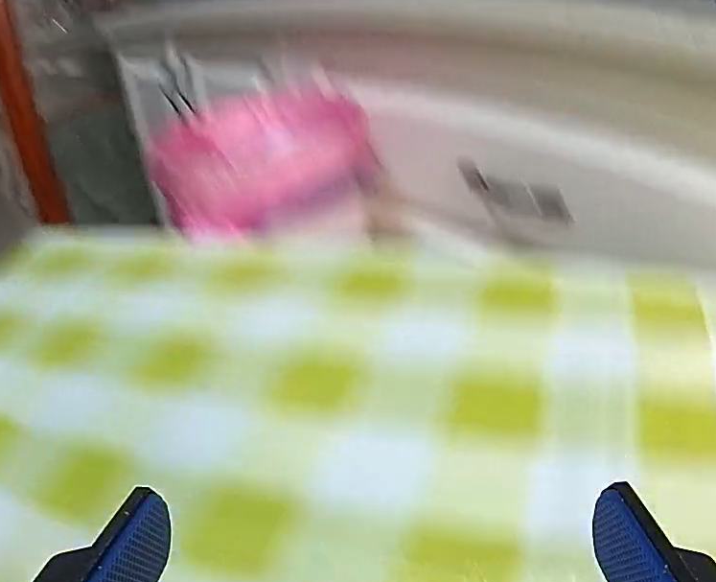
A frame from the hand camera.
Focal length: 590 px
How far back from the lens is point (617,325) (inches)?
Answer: 15.1 in.
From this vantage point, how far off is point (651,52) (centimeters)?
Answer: 38.7 cm.
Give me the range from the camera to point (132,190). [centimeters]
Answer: 167.1 cm.
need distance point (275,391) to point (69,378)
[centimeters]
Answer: 17.2 cm.
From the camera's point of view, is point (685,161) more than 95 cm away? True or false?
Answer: False.
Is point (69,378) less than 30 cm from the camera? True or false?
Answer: False.
